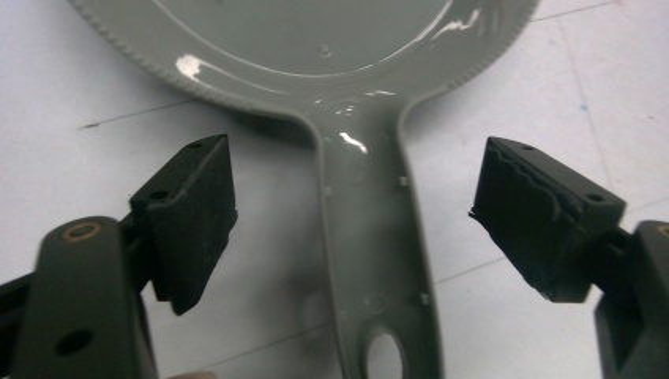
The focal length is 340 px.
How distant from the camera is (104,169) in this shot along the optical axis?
0.380ft

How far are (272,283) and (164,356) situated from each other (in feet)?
0.138

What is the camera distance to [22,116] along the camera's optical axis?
0.368 ft

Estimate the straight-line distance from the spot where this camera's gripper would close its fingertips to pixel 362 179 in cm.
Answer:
0.8

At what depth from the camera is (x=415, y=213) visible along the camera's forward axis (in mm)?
101

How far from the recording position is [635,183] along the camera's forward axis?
15.0 centimetres

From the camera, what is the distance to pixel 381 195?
104 mm

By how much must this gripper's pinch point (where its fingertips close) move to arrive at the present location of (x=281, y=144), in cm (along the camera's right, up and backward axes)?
(-2.4, 1.2, -1.9)

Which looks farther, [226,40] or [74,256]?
[226,40]

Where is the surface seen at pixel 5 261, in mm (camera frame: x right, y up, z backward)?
(-105, -23, -108)

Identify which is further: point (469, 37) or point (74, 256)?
point (469, 37)

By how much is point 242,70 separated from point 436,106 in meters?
0.076

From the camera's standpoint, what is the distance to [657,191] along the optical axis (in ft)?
0.495

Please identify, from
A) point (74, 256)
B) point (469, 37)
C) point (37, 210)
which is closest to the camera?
point (74, 256)

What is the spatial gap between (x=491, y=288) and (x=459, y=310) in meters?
0.016

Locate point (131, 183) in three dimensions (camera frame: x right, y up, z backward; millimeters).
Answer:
(-70, 2, -117)

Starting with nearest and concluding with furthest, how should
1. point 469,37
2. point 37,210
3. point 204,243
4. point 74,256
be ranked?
point 74,256, point 204,243, point 37,210, point 469,37

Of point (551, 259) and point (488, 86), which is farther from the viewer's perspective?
point (488, 86)

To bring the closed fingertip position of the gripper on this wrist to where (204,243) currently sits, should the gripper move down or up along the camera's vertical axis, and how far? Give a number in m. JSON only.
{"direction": "down", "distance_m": 0.018}

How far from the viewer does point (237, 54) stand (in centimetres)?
12.4

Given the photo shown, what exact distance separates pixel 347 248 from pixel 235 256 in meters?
0.044

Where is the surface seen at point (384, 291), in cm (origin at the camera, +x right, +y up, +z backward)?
(1.4, -3.0, -10.0)

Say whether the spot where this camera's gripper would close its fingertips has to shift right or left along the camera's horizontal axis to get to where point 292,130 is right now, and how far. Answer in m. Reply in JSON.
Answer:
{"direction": "left", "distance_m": 0.020}

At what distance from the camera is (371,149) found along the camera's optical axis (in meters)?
0.099

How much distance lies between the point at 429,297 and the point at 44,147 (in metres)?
0.132

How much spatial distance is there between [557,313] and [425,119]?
97 millimetres

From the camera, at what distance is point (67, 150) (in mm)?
114
